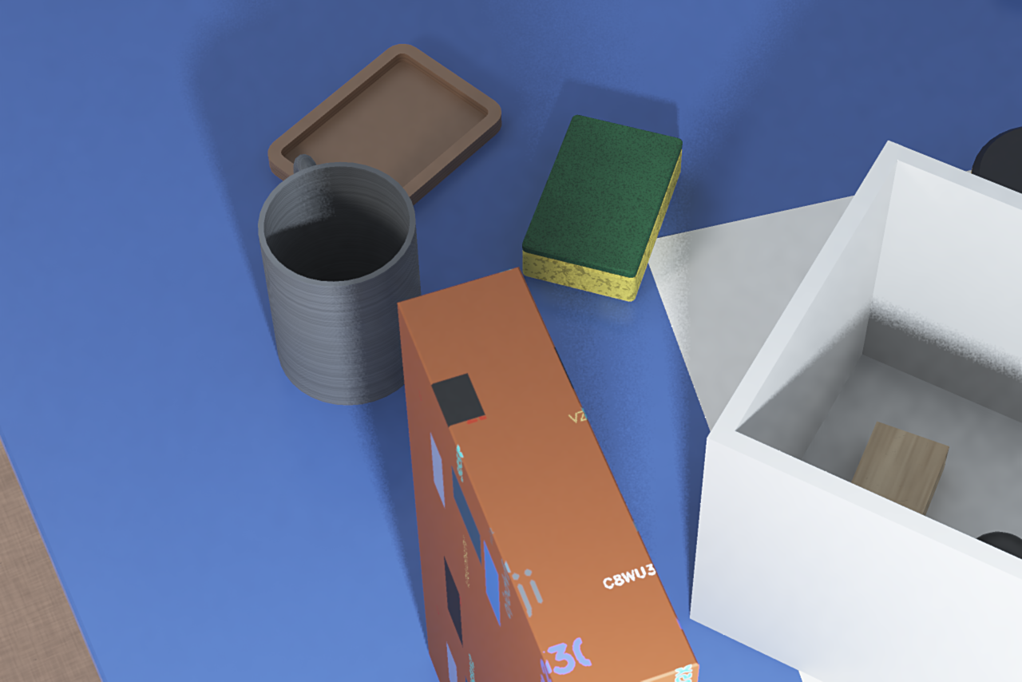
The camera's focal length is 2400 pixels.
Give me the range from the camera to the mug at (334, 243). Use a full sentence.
The depth of the mug at (334, 243) is 1.32m.

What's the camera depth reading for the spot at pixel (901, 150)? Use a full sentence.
The spot at pixel (901, 150) sits 1.18m from the camera.

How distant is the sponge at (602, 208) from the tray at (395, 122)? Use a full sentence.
Between the tray at (395, 122) and the sponge at (602, 208), the distance is 0.15m.

